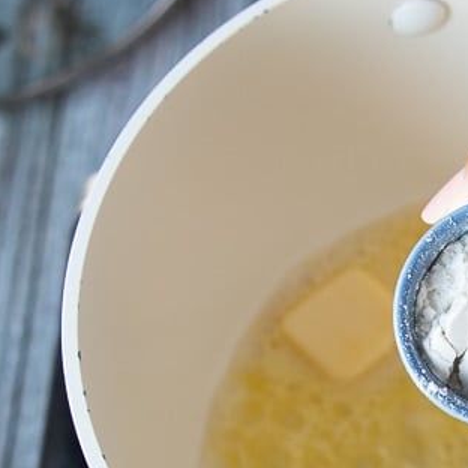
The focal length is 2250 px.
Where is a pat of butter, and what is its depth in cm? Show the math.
Pixel: (342, 324)
Edge pixels: (306, 357), (383, 285)
Span in the image = √((383 − 306)² + (357 − 285)²) = 105 px
True span ≈ 2.5 cm
Distance = focal length × true span / span in the image = 2250 × 2.5 / 105 = 53.6 cm
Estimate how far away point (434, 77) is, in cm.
52.6
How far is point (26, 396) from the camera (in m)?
0.590
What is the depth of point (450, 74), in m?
0.526
